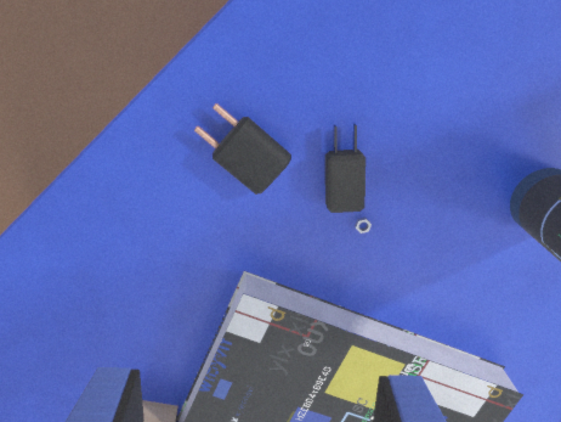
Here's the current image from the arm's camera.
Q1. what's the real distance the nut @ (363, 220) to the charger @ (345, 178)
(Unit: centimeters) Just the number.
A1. 4.2

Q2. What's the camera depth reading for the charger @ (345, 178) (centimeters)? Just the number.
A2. 36.6

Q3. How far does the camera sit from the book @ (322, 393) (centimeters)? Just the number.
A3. 40.9

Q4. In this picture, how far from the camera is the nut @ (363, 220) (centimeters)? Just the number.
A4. 39.3

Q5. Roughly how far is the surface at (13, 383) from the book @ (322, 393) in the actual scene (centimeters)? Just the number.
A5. 25.0

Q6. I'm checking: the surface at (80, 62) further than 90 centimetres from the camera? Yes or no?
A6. Yes

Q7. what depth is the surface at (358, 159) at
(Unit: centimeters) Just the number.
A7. 36.2

